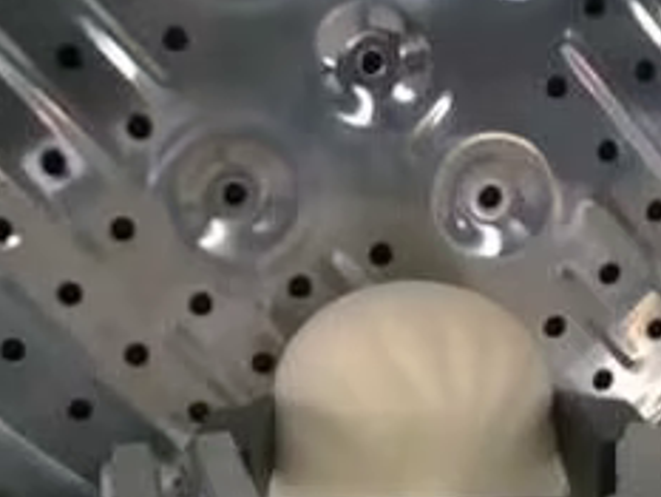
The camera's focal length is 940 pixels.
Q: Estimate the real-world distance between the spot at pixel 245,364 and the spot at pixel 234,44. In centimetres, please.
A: 8.9 cm
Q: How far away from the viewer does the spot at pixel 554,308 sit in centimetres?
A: 27.2 cm
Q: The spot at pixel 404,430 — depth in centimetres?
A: 23.1 cm
